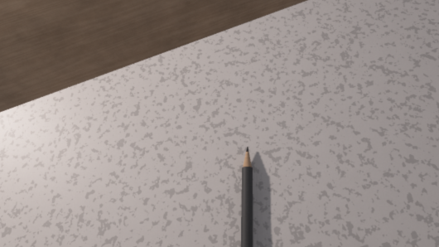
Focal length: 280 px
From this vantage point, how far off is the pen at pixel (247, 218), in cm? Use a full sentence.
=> The scene depth at the pen at pixel (247, 218) is 17.0 cm.
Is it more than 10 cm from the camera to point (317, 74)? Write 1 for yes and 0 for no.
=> 1
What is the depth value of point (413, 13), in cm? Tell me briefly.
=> The range from the camera to point (413, 13) is 23.2 cm.
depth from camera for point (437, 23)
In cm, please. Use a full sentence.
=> In this image, the depth of point (437, 23) is roughly 22.4 cm.
